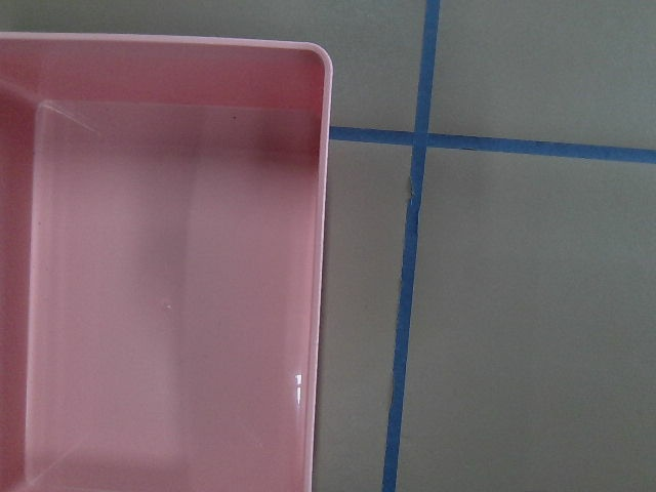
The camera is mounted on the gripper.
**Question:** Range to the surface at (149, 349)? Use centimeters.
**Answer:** I'd say 36.7 cm.

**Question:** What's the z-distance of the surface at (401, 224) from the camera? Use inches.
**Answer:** The surface at (401, 224) sits about 14.2 in away.

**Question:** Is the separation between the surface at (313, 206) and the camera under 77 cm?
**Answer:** Yes

